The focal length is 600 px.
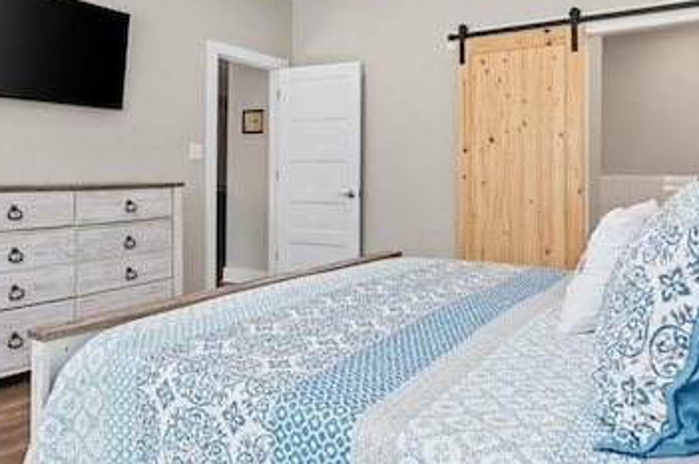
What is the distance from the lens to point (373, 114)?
4.84 meters

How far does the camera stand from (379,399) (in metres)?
1.20

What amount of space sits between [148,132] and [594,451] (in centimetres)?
361

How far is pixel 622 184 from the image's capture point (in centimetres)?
578

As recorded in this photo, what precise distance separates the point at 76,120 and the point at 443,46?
2.64 m

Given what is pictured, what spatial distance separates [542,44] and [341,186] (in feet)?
5.98

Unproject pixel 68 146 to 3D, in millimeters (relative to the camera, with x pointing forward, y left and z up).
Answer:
(3521, 1690, 520)

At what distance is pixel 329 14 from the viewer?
5005 millimetres

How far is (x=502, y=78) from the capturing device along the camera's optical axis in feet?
13.8

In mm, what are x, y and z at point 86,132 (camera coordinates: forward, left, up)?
(3613, 1625, 620)

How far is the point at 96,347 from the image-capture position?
1.47m

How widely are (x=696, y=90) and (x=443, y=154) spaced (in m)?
2.54

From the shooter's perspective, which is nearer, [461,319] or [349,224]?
[461,319]

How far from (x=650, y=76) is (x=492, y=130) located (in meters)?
2.24

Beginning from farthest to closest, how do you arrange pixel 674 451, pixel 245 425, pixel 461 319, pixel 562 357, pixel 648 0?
pixel 648 0
pixel 461 319
pixel 562 357
pixel 245 425
pixel 674 451

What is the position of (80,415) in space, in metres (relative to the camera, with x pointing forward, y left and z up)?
(1.43, 0.63, -0.42)

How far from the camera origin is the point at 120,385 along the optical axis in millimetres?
1388

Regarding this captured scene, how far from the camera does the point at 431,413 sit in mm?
1131

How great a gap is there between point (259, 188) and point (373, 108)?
1568 millimetres

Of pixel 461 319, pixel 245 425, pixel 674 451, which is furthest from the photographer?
pixel 461 319

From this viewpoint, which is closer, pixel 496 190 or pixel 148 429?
pixel 148 429

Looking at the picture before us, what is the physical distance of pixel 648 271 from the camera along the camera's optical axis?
1.11m

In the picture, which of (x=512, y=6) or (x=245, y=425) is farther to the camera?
(x=512, y=6)
